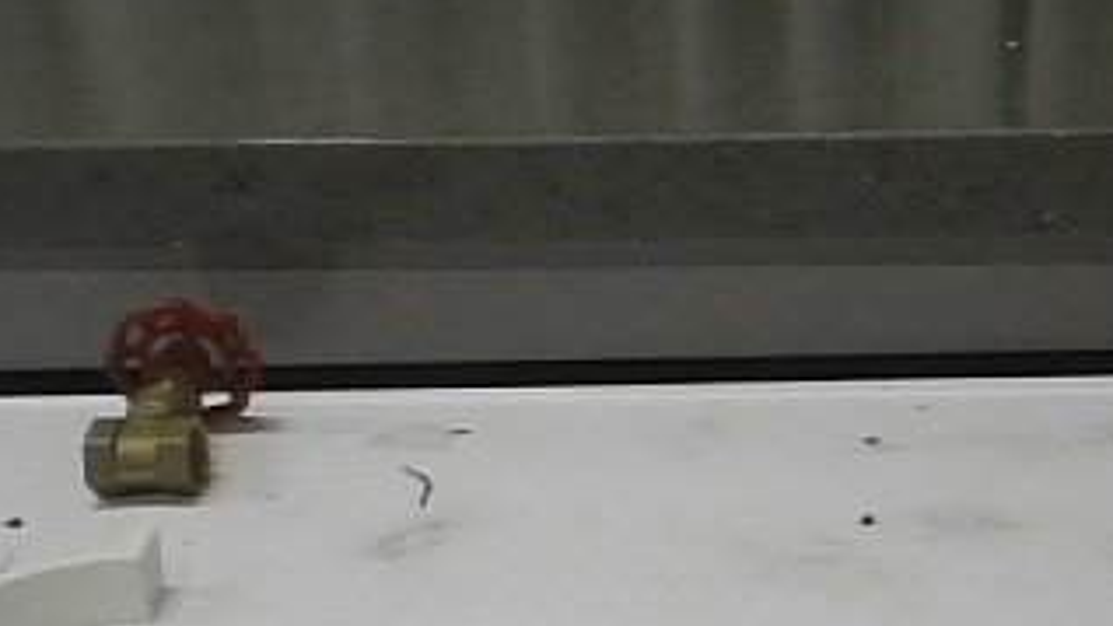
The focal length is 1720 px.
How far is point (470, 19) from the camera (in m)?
1.326
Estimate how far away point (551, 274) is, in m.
0.652
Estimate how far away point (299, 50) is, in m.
1.326
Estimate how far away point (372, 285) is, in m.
0.650
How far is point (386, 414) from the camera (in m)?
0.637
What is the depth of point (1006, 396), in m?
0.643
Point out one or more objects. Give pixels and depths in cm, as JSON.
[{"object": "brass valve red handwheel", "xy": [180, 361], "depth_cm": 60.0}]
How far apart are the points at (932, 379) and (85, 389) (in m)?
0.327
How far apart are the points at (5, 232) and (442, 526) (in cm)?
21.9
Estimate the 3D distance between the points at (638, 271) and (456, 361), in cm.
7.9
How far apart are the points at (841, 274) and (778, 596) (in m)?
0.189
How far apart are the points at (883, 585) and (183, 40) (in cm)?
95.0
